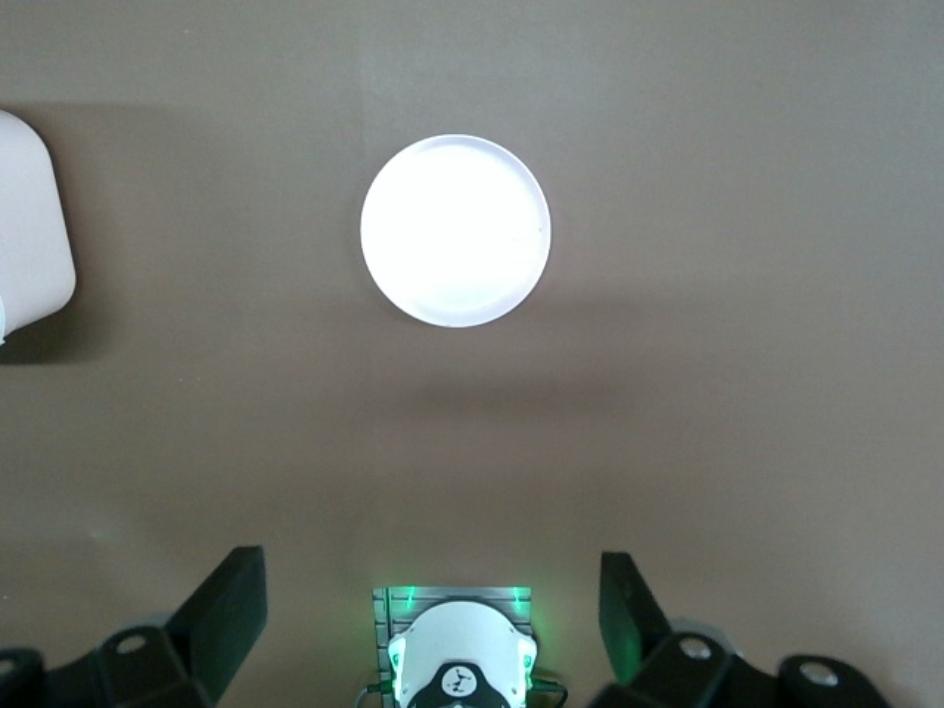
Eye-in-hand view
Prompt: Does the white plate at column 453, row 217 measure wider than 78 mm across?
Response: Yes.

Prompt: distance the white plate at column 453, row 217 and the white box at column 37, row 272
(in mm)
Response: The real-world distance between the white plate at column 453, row 217 and the white box at column 37, row 272 is approximately 386 mm.

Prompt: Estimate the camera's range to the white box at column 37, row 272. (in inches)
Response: The white box at column 37, row 272 is at a depth of 20.3 in.

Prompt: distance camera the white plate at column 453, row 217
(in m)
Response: From the viewpoint of this photo, the white plate at column 453, row 217 is 0.568 m away.

